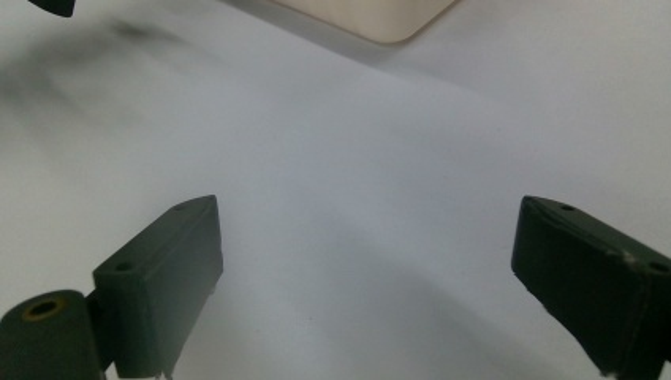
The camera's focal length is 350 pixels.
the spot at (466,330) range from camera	128 mm.
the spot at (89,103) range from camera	242 mm.
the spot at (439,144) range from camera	179 mm.
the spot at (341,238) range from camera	157 mm.
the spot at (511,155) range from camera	169 mm.
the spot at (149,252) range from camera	67 mm.
